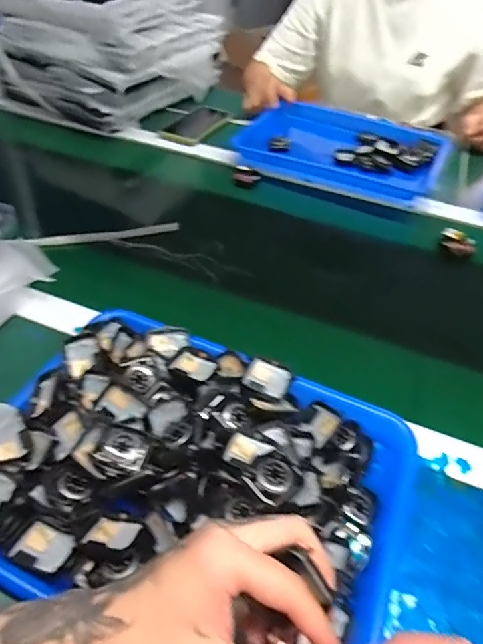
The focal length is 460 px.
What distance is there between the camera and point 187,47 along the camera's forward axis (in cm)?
87.3

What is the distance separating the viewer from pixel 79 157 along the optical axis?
93.5 cm

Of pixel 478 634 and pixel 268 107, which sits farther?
pixel 268 107

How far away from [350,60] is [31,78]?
648 millimetres

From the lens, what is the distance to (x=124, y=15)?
757mm

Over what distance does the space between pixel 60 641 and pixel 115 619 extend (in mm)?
29

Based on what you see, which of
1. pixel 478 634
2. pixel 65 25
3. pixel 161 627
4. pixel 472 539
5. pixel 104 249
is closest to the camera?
pixel 161 627

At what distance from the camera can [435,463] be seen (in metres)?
0.41

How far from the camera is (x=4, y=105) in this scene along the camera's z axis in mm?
864

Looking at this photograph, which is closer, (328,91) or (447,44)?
(447,44)

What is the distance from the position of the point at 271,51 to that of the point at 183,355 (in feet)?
2.96

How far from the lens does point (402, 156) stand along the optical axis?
75.6cm

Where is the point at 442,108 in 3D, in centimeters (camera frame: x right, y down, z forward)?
(44.7, -47.7, 102.4)

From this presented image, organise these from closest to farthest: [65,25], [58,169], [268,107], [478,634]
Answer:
[478,634], [65,25], [268,107], [58,169]

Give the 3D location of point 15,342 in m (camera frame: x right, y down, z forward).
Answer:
(-0.246, 0.023, 0.497)

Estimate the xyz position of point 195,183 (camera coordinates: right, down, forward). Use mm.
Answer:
(-99, -295, 979)

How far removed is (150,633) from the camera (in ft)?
0.70

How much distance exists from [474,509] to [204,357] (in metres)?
0.26

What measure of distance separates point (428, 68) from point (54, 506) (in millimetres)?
1016

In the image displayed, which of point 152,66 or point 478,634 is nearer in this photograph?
point 478,634

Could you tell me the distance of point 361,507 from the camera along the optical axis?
361mm

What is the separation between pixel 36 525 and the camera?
0.34 m

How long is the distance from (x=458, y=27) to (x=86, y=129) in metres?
0.74
